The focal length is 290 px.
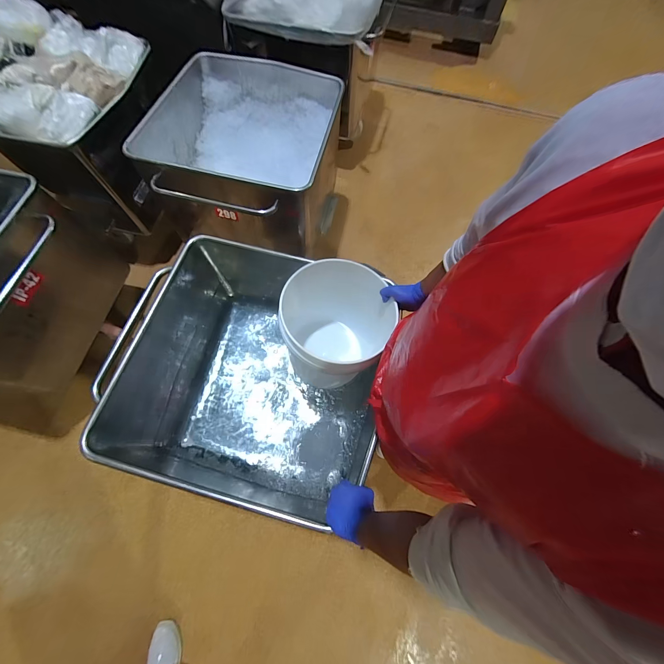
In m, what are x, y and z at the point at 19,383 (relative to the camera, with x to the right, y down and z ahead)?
(-1.079, 0.177, 0.988)

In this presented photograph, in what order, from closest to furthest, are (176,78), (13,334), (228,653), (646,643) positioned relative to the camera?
(646,643)
(13,334)
(228,653)
(176,78)

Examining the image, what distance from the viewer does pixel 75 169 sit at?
4.160ft

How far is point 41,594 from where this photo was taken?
1.074 meters

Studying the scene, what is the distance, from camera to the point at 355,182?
6.084 ft

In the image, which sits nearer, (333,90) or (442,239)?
(333,90)

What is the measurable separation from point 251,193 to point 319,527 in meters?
1.159

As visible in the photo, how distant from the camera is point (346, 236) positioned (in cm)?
175.9

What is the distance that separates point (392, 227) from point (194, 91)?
1.196m

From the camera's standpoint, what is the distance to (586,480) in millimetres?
172

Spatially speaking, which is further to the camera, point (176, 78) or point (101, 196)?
point (101, 196)

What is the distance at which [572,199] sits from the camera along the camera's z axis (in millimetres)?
194

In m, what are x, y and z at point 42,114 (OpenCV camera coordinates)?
(-0.979, -0.734, 0.965)

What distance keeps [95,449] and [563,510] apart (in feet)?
2.867

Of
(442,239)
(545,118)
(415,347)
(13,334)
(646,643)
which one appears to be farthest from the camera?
(545,118)

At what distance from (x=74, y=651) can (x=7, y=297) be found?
1.255m

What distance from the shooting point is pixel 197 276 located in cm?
115.1

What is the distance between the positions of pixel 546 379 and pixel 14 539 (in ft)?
6.089

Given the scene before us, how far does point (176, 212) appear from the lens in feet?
4.076

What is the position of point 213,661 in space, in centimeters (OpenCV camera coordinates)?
(-42.9, 119.3, 103.5)

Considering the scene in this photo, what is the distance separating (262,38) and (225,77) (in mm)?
353

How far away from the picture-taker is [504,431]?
8.69 inches

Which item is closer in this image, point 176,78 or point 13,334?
point 13,334
